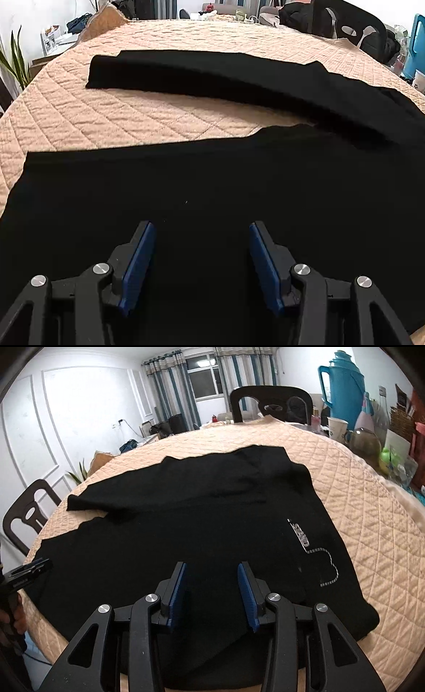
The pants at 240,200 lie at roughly 0.149m from the camera.
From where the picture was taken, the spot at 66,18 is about 1.508m away.
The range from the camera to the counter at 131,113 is 0.207m.
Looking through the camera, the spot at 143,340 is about 0.087m away.
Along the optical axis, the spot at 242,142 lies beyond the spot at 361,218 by 0.042m.
